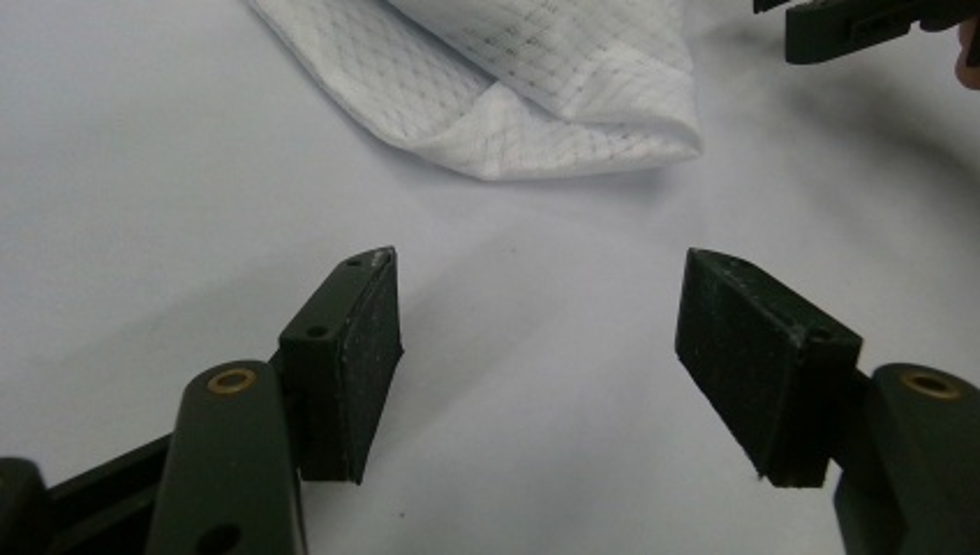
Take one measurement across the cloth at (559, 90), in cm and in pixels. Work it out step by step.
Real size ≈ 12.4 cm
Edges: (322, 90), (694, 90)
Apparent size = 694 − 322 = 372 px
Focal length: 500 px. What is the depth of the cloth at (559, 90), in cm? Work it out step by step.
Depth = focal length × real size ÷ apparent size = 500 × 12.4 ÷ 372 = 16.7 cm
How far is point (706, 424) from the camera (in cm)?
14.8
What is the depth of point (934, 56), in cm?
30.6
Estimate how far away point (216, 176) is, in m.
0.13
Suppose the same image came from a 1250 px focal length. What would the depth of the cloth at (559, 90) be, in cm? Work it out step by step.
Depth = focal length × real size ÷ apparent size = 1250 × 12.4 ÷ 372 = 41.7 cm
